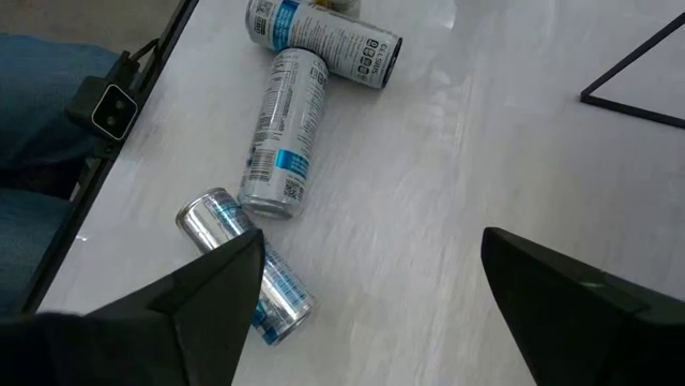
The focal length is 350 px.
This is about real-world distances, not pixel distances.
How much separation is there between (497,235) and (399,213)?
248 millimetres

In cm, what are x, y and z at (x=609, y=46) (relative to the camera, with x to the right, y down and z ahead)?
(32.2, -17.3, 40.6)

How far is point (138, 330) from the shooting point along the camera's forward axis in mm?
50

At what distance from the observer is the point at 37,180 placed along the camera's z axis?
50.9cm

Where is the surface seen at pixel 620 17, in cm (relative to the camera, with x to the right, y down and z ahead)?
(34.4, -21.3, 41.8)

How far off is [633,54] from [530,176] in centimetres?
13.9

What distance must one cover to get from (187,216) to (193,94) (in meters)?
0.15

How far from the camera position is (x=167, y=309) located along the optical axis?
0.06 m

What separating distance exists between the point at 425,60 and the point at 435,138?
0.321ft

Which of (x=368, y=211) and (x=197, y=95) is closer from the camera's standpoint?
(x=368, y=211)

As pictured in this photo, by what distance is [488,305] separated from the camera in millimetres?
324

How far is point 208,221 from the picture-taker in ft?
0.97

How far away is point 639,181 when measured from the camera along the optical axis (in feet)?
1.19

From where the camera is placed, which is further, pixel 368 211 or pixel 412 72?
pixel 412 72

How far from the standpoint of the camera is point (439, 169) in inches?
14.19

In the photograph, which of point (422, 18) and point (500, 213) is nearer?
point (500, 213)

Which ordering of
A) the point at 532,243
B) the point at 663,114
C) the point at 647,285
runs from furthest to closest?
the point at 663,114 → the point at 647,285 → the point at 532,243

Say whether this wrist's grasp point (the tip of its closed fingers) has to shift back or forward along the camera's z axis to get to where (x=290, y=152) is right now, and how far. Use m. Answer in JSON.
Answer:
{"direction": "forward", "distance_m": 0.196}

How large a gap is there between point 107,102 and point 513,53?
434 millimetres

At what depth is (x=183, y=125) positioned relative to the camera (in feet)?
1.21

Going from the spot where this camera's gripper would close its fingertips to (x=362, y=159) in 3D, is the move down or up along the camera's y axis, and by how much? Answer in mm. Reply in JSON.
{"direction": "up", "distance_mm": 54}

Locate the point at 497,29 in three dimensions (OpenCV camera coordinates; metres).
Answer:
(0.190, -0.195, 0.410)

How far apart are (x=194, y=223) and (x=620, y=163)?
1.425ft

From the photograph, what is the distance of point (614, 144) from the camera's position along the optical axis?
0.37 metres

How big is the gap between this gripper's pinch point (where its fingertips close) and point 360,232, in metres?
0.23

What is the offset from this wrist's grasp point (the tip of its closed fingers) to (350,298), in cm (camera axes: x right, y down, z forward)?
(0.1, 8.0, 21.4)

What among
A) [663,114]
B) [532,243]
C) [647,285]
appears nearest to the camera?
[532,243]
